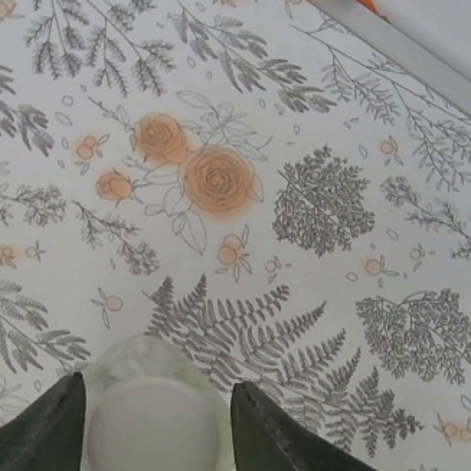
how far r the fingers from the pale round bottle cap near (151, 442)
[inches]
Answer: Estimated at 0.6 in.
